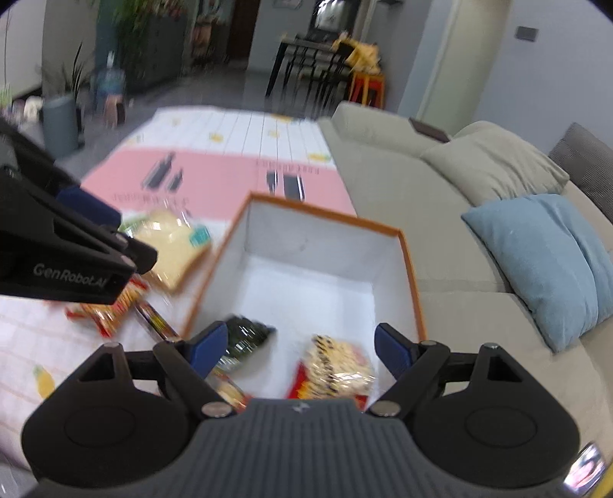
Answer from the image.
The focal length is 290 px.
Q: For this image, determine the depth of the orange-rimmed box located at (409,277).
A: 31.7 cm
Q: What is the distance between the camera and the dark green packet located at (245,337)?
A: 30.6 cm
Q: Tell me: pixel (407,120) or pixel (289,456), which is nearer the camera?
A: pixel (289,456)
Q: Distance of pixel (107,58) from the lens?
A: 165.8 cm
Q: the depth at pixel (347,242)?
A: 40.2 cm
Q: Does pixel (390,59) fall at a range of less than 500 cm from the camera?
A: yep
